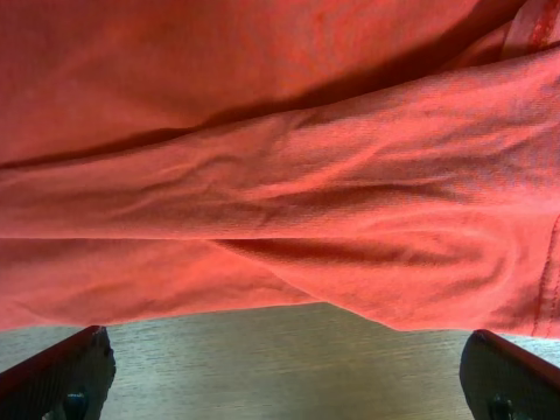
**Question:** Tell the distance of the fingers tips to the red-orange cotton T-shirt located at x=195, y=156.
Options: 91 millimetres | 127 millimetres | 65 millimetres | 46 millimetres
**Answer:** 127 millimetres

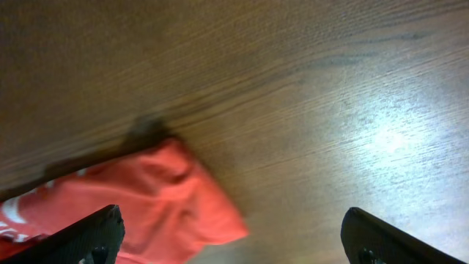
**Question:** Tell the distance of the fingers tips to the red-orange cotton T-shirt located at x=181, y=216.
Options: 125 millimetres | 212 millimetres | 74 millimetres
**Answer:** 212 millimetres

